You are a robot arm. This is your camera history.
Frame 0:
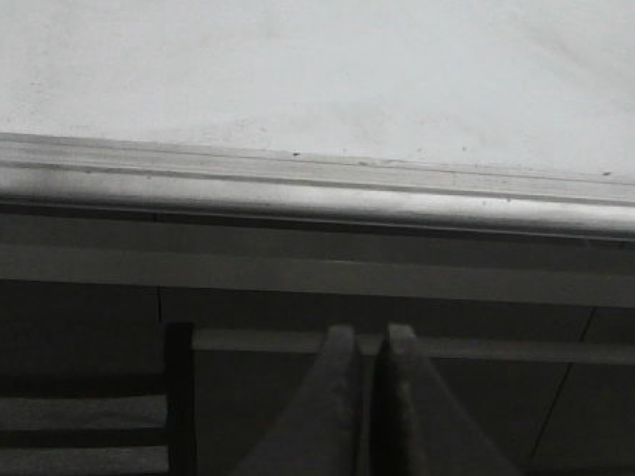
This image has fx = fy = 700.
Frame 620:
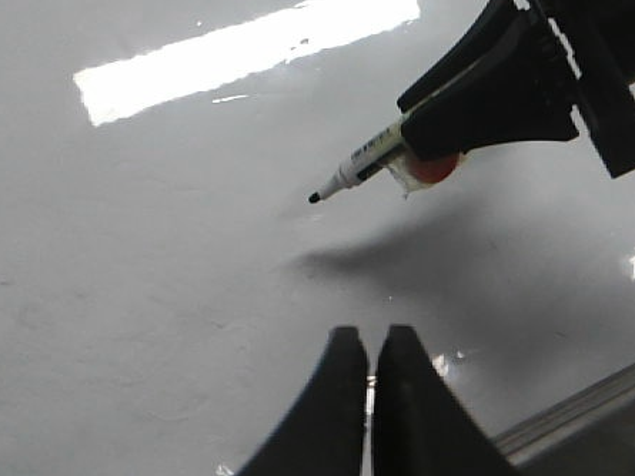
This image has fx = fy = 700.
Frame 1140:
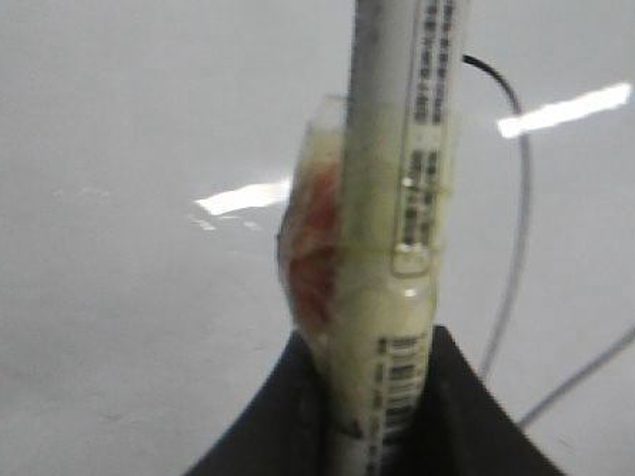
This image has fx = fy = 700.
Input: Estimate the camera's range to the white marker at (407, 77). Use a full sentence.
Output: In camera coordinates, the white marker at (407, 77) has a depth of 8.3 cm.
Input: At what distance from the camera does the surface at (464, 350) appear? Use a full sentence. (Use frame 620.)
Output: Looking through the camera, the surface at (464, 350) is about 37.6 cm away.
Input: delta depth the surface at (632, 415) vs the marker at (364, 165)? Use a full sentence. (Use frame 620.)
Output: From the viewpoint, the surface at (632, 415) is farther than the marker at (364, 165) by approximately 8.9 cm.
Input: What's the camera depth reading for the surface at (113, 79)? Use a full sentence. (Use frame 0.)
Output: The estimated depth of the surface at (113, 79) from the camera is 21.5 cm.
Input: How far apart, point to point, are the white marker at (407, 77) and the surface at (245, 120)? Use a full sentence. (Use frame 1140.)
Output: In the real scene, the white marker at (407, 77) and the surface at (245, 120) are separated by 16.7 cm, point to point.
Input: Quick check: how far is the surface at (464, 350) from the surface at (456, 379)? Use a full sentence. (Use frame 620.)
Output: As the crow flies, the surface at (464, 350) to the surface at (456, 379) is 1.6 cm.
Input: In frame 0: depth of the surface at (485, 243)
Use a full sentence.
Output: The estimated depth of the surface at (485, 243) from the camera is 21.9 cm.
